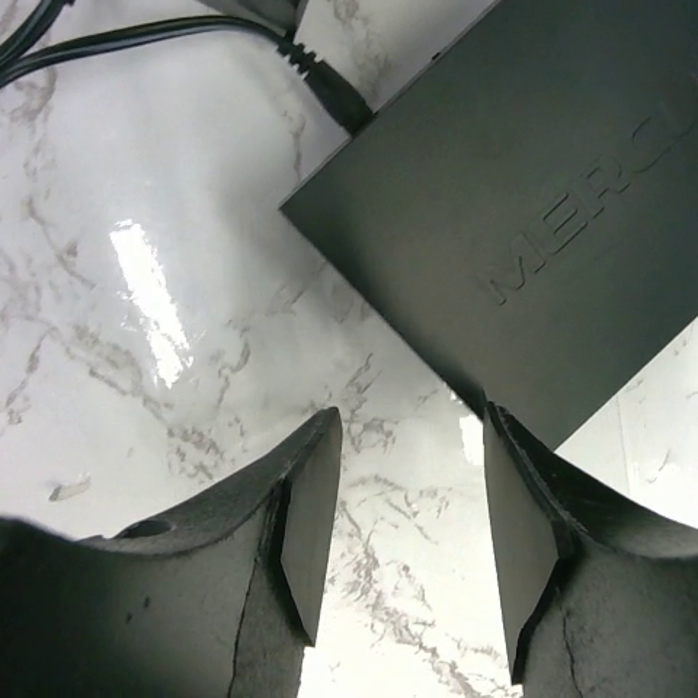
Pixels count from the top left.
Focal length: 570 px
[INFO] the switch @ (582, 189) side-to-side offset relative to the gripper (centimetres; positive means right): 4.4
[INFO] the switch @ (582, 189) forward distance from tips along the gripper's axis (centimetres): 4.2
